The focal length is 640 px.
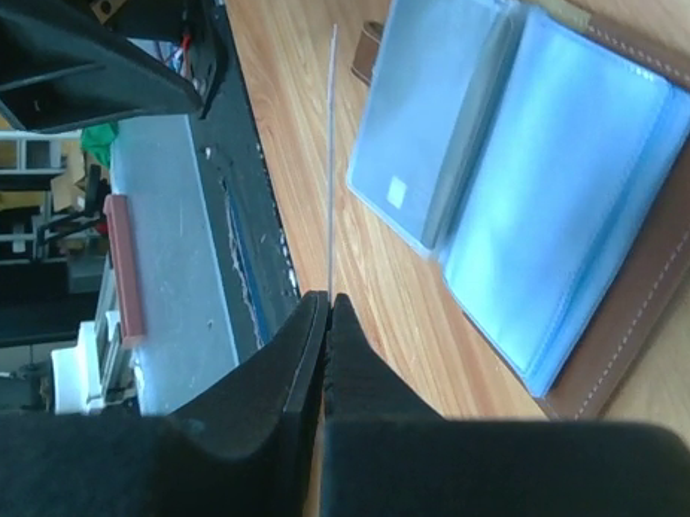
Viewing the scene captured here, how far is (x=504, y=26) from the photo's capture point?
0.19 m

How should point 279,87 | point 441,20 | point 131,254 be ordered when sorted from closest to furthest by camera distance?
point 441,20 → point 279,87 → point 131,254

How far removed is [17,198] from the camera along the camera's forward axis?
16.485ft

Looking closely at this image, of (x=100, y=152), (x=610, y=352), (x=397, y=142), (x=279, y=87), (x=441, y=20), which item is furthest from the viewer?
(x=100, y=152)

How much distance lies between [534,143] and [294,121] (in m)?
0.21

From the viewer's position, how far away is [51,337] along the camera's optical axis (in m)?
4.42

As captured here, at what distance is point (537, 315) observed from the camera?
0.602ft

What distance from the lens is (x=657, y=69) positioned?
0.15 metres

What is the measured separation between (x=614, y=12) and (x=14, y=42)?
0.20 meters

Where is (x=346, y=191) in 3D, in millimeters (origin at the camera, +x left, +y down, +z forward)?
(-1, -33, 313)

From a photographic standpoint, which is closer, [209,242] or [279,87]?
[279,87]

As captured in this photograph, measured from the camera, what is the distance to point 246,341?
0.45 m

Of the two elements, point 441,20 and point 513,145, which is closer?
point 513,145

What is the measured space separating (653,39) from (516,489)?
0.522 feet

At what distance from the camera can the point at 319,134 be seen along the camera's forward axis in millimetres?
335

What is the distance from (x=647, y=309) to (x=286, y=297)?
256 millimetres

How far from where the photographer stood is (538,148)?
180 mm

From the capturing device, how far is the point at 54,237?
4.72 m

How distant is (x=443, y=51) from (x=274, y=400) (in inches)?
6.25

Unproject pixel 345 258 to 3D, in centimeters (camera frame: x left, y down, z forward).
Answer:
(0.0, 0.0, 31.8)

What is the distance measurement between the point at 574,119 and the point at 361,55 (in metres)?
0.13

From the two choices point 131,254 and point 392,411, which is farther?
point 131,254

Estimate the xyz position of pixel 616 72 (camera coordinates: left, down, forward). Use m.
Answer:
(-0.067, -0.046, 0.155)
